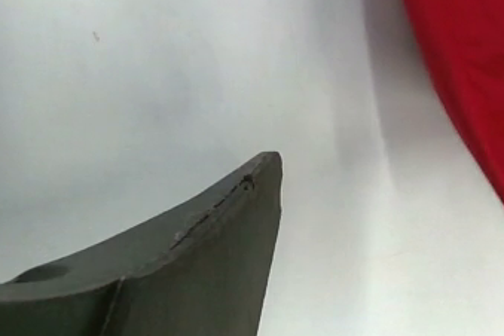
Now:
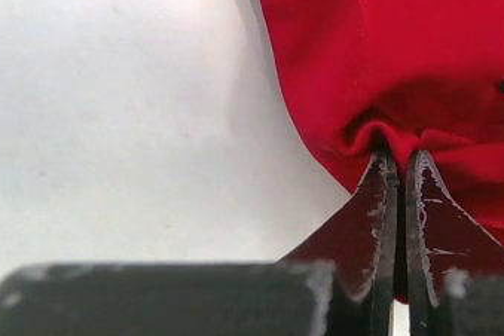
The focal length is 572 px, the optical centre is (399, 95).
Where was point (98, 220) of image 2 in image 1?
[232, 84]
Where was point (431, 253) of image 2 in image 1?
on the gripper
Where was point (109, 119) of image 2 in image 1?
[250, 7]
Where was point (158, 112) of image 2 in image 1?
[283, 12]
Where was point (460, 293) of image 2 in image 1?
on the gripper
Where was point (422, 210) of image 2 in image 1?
on the gripper
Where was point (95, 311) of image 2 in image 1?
on the gripper
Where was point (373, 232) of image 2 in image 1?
on the gripper
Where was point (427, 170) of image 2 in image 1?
on the gripper
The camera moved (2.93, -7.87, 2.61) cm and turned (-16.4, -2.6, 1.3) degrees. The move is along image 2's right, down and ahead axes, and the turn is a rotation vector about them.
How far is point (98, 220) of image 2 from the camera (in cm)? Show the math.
Match in image 1: (232, 84)
Lens distortion: small
Without the rotation = (232, 84) rotated by (16.4, 2.6, -1.3) degrees = (251, -80)
Shift in y = -80 - 220 = -300 px
Pixels from centre = -80 - 95 = -175 px
Depth = (focal length * move down - pixels from centre * move ahead) / shift = (572 * (-7.87) - (-175) * 2.61) / (-300) = (-4501.64 - (-456.75)) / (-300) = -4044.89 / (-300) = 13.5 cm
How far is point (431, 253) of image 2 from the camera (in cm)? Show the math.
Match in image 1: it moves with the camera, so can't triangulate
Depth ≈ 8.1 cm
